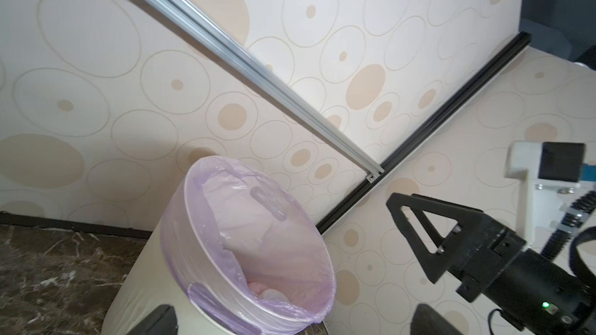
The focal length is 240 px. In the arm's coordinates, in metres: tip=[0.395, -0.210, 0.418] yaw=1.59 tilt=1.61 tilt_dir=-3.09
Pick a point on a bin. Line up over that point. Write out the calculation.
Bin: at (147, 302)
Spot straight below the gripper: below the picture
Error right in the picture ≈ -0.028 m
Error up in the picture ≈ 0.141 m
Picture right, in the arm's axes = (cos(yaw), sin(yaw)) = (cos(1.59), sin(1.59)) = (-0.019, 1.000)
Picture up, in the arm's axes = (-sin(yaw), cos(yaw)) = (-1.000, -0.019)
Move = error right * picture right + error up * picture up = -0.028 * (-0.019, 1.000) + 0.141 * (-1.000, -0.019) = (-0.140, -0.031) m
Target = tip + move = (0.395, -0.210) + (-0.140, -0.031) = (0.255, -0.241) m
Length of the move = sqrt((-0.140)^2 + (-0.031)^2) = 0.143 m
Lined up before moving (within 0.02 m)? 0.143 >= 0.02, so no
